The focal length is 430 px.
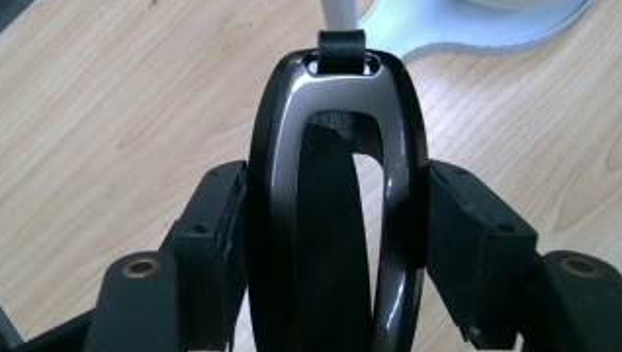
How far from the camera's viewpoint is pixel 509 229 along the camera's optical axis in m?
0.075

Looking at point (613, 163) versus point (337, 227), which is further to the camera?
point (613, 163)

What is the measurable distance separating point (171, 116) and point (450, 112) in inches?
8.85

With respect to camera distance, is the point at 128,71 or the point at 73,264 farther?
the point at 128,71

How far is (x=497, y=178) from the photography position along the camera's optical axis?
31.0 centimetres

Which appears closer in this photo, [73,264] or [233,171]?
[233,171]

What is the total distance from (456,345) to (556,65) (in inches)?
8.47

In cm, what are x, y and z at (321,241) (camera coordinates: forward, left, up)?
(9.8, -0.2, -1.5)

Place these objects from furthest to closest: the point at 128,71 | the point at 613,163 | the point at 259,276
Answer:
the point at 128,71 > the point at 613,163 > the point at 259,276

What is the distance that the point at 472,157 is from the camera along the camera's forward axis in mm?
315

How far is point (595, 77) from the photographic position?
0.315 metres

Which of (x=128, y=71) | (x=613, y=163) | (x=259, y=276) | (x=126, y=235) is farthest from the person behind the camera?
(x=128, y=71)

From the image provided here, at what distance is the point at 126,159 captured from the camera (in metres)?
0.350

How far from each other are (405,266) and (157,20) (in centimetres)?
35.5

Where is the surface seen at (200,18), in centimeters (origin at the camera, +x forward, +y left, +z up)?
(36.6, 9.7, 13.8)

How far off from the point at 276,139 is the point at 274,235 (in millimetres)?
22

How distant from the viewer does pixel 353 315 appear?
9.8 cm

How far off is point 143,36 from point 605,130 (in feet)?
1.227

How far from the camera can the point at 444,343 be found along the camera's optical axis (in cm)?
29.4

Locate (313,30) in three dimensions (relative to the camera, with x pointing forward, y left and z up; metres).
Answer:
(0.351, -0.002, 0.121)

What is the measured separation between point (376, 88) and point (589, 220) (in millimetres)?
270

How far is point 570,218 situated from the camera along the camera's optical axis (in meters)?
0.299

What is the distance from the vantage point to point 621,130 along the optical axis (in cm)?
30.6
